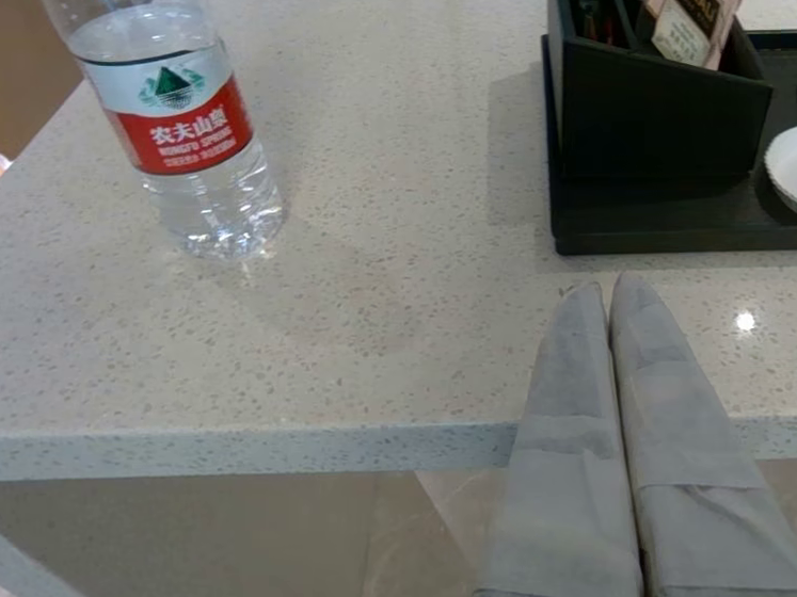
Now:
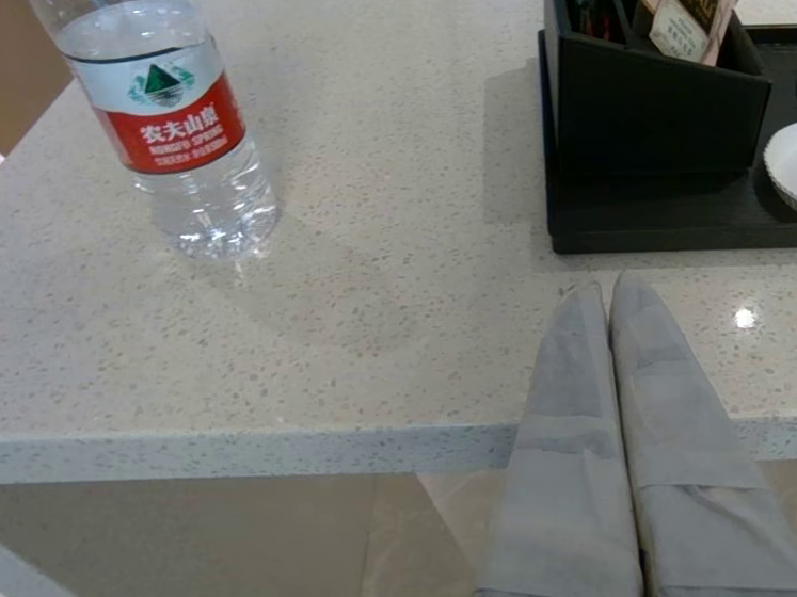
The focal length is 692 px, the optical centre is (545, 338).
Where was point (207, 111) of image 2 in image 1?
[216, 113]
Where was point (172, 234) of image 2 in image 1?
[180, 234]
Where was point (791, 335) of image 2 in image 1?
[791, 335]
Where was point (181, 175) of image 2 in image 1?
[190, 176]
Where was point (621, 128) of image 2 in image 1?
[624, 131]
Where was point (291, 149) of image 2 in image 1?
[297, 152]
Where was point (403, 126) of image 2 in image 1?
[408, 129]
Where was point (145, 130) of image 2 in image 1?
[155, 131]
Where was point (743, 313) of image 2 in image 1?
[744, 315]
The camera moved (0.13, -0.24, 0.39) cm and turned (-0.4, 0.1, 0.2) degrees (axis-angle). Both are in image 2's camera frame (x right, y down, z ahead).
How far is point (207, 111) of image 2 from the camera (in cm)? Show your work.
In image 1: (216, 113)
Lens distortion: small
Corrected for the turn = (216, 113) rotated by (0.4, -0.1, -0.2) degrees = (213, 109)
Shift in x = 213 - 207 = 6 px, too small to triangulate
Depth by eye ≈ 31.3 cm
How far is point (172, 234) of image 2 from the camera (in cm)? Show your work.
In image 1: (180, 234)
Lens distortion: small
Corrected for the turn = (180, 234) rotated by (0.4, -0.1, -0.2) degrees = (178, 230)
Shift in x = 178 - 172 = 6 px, too small to triangulate
Depth by eye ≈ 35.4 cm
